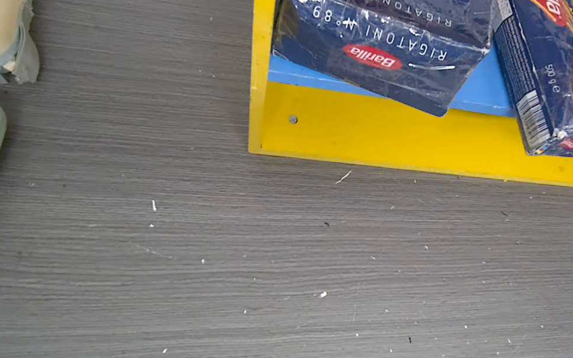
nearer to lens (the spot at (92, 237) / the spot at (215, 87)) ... the spot at (92, 237)
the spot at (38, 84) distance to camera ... 17 inches
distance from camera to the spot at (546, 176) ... 17 inches
